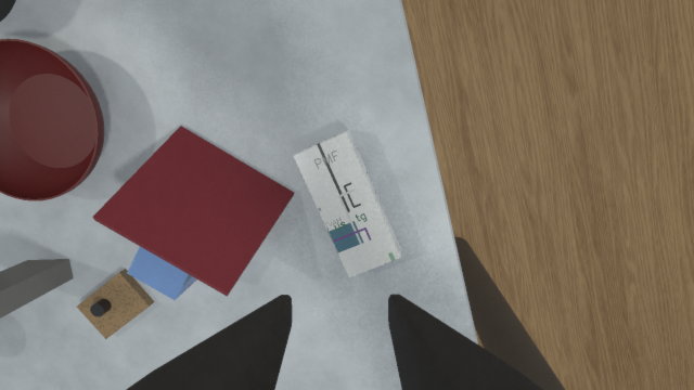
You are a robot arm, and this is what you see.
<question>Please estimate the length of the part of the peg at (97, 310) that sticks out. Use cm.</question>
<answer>1.1 cm</answer>
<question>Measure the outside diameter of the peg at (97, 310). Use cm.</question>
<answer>1.4 cm</answer>
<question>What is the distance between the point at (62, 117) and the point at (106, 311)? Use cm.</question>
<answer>18.7 cm</answer>
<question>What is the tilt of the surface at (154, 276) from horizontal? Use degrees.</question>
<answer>0°</answer>
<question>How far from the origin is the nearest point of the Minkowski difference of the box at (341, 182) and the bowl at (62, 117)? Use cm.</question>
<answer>16.1 cm</answer>
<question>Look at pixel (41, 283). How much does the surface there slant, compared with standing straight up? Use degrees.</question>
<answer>0°</answer>
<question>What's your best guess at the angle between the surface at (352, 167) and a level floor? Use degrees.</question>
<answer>1°</answer>
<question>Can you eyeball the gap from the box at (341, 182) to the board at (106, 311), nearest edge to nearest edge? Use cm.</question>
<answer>19.8 cm</answer>
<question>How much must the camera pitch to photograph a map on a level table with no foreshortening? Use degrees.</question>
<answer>13°</answer>
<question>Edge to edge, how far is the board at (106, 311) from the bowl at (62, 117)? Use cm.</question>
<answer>8.8 cm</answer>
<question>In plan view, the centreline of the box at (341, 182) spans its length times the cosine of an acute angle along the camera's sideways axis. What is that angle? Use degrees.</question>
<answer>66°</answer>
